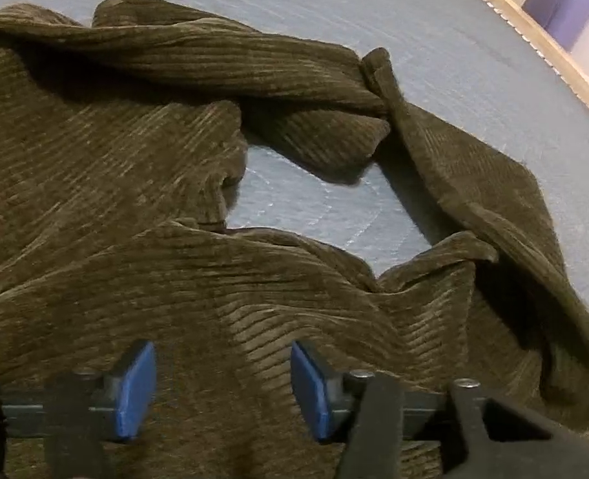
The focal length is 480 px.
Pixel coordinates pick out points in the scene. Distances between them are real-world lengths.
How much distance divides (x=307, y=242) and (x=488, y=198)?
0.184 metres

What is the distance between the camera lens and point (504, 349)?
1.124 ft

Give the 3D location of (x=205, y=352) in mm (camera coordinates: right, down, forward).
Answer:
(-47, 61, 251)

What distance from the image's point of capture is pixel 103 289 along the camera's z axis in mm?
235

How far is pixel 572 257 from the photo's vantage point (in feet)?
1.643

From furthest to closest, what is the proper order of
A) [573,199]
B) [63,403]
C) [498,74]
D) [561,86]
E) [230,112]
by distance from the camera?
[561,86], [498,74], [573,199], [230,112], [63,403]

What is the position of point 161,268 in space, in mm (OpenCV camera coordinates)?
(-73, 16, 259)

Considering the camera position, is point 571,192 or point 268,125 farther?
point 571,192

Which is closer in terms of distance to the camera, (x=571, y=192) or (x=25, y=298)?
(x=25, y=298)

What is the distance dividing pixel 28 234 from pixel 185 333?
0.350 ft

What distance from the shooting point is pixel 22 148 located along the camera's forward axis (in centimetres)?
26.8

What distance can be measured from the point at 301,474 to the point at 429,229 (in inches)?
10.04

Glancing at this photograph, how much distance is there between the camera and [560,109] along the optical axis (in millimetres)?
825

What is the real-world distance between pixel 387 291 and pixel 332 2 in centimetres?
54.6

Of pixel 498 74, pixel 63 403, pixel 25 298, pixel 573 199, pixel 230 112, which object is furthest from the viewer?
pixel 498 74

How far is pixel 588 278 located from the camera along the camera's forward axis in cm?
48.8

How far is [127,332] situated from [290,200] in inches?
7.28

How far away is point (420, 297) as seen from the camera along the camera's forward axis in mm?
333

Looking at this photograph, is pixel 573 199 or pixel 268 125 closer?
pixel 268 125

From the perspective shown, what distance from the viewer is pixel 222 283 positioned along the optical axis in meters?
0.276

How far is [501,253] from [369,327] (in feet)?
0.434

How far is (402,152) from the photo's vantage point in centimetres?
47.8

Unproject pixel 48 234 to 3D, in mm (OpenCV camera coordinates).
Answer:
(-135, -3, 239)
